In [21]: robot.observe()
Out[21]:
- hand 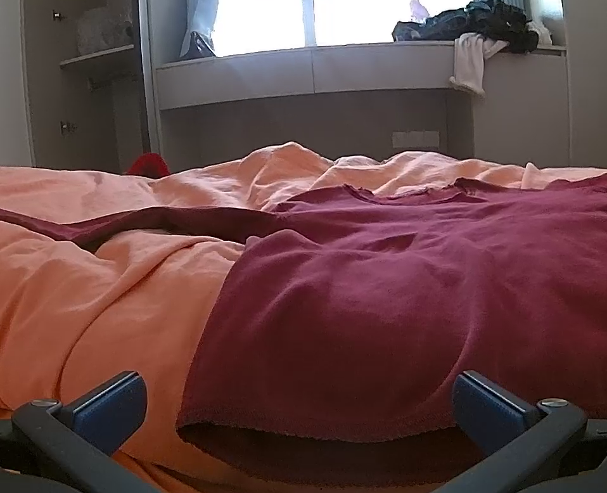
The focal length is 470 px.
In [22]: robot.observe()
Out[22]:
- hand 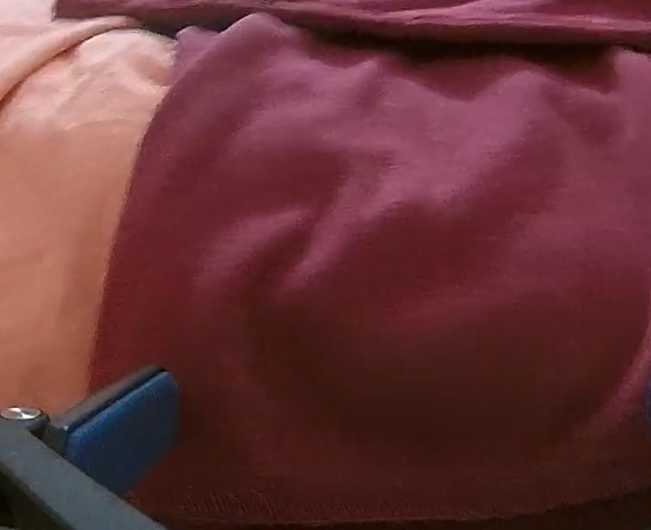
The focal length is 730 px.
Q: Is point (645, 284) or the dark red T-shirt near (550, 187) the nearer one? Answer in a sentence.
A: Point (645, 284) is in front.
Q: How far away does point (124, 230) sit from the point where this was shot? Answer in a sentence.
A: It's about 0.2 m away.
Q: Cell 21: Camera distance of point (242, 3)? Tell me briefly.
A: Somewhere near 2.3 m.
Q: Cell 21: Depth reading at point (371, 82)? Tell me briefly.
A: Approximately 1.8 m.
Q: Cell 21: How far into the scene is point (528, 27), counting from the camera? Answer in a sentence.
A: I'd say 1.7 m.
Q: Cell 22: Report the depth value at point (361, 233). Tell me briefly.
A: Estimated at 0.2 m.
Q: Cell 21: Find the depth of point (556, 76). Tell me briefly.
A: Roughly 1.7 m.
